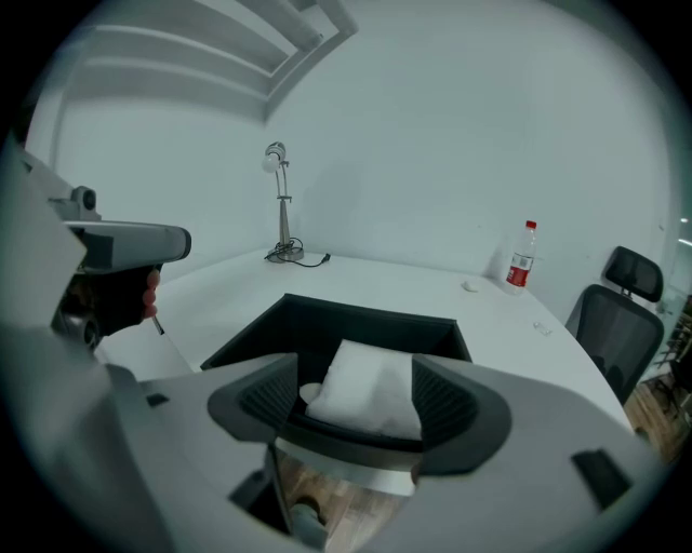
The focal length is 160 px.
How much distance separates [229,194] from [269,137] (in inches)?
14.97

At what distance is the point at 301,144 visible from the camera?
2.025ft

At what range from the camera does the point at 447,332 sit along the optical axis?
0.513 ft

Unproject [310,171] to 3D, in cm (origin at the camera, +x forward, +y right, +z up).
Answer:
(64.4, -17.0, 45.8)

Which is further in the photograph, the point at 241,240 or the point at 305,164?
the point at 241,240

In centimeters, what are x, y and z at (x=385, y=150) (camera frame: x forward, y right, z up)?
(50.4, 13.3, 45.1)

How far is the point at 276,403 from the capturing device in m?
0.063

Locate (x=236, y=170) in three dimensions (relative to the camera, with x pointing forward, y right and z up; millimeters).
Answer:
(612, -541, 500)

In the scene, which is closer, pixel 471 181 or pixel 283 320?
pixel 283 320

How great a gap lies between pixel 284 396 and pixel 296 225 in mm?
788

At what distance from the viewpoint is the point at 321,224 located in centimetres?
70.8

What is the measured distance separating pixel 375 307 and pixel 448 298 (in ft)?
0.655

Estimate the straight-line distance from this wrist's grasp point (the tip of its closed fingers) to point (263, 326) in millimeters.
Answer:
93

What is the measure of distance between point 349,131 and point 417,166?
1.008ft

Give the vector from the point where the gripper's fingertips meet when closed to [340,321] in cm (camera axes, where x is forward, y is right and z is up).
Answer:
(7.7, -0.3, -0.2)

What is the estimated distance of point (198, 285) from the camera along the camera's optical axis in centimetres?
40.8

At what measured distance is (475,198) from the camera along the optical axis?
44.1cm

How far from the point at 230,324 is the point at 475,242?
0.745 metres

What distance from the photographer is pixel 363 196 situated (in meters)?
0.596

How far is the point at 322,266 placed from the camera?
0.584 metres

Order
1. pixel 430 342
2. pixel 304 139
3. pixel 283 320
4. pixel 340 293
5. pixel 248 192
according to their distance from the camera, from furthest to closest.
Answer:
pixel 248 192, pixel 304 139, pixel 340 293, pixel 283 320, pixel 430 342

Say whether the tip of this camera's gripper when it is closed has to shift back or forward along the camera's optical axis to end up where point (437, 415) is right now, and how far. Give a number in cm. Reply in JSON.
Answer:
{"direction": "back", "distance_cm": 4.9}

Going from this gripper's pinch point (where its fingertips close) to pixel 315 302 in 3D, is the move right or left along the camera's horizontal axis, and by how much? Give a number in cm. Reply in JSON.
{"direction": "left", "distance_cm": 3.2}

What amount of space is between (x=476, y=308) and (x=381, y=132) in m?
0.655

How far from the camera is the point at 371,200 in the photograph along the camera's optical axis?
589mm

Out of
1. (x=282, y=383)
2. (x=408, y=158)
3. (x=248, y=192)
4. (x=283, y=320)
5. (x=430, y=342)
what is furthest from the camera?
(x=248, y=192)
